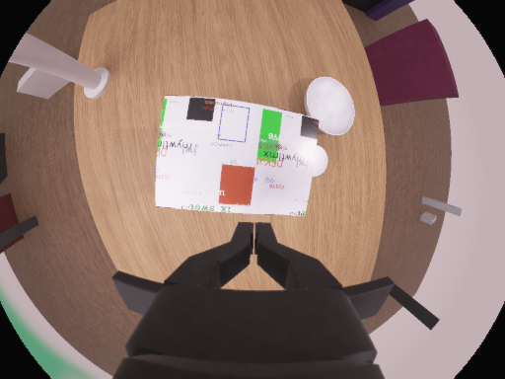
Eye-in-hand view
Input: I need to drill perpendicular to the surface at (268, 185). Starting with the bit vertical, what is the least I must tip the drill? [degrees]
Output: 0°
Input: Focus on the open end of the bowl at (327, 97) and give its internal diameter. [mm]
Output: 147mm
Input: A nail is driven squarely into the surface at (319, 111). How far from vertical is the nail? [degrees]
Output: 0°
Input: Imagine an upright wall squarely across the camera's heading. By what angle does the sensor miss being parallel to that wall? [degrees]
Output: 73°
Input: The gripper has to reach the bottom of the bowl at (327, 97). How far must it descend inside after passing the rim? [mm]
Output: 60mm
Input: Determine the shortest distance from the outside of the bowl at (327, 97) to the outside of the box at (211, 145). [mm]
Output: 112mm
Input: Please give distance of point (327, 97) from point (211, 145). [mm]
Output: 406mm
